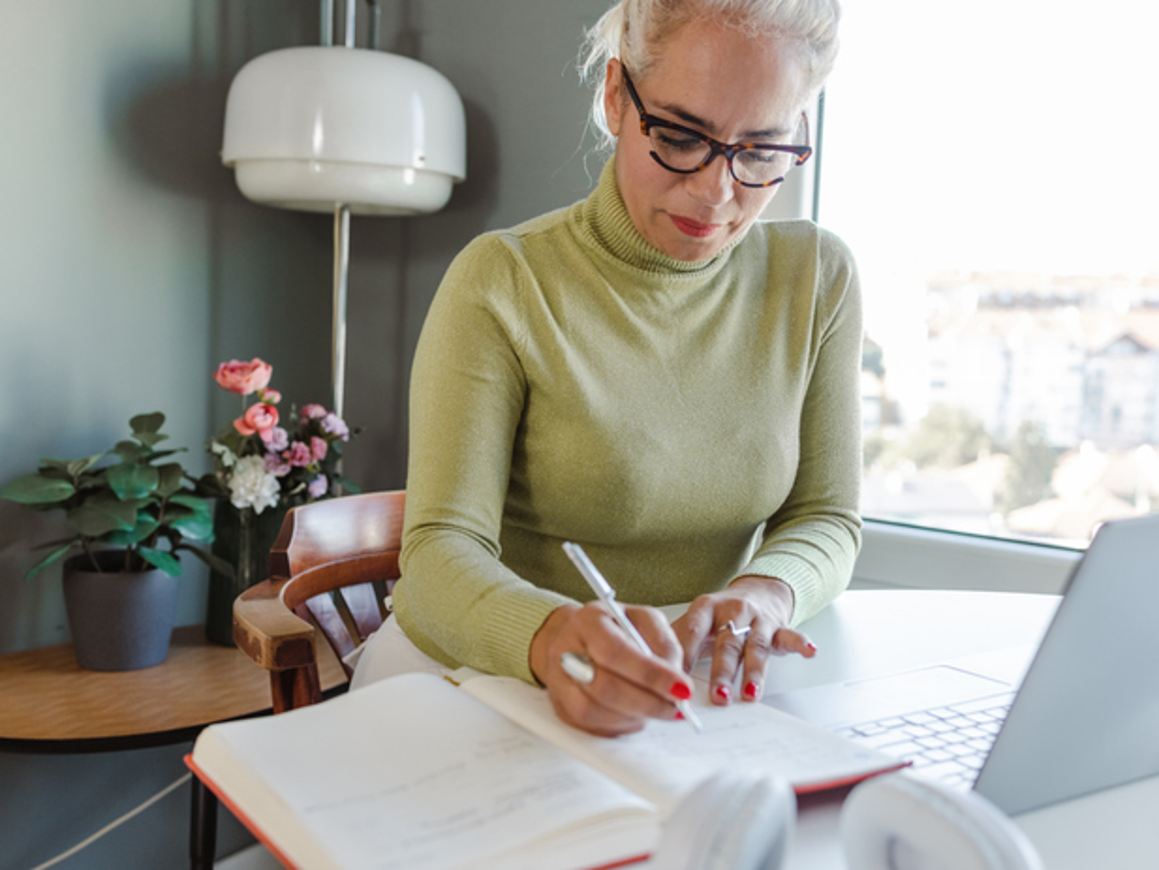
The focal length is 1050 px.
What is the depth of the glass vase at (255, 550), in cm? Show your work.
Endpoints: (226, 498), (214, 643)
True size ≈ 25.7 cm
Size in the image = sqrt((226 - 214)^2 + (643 - 498)^2) = 145 px
Distance from the camera = focal length * true size / size in the image = 1050 * 25.7 / 145 = 186.1 cm
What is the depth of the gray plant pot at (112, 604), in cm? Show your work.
Endpoints: (119, 551), (119, 672)
True size ≈ 19.5 cm
Size in the image = 672 - 551 = 121 px
Distance from the camera = focal length * true size / size in the image = 1050 * 19.5 / 121 = 169.2 cm
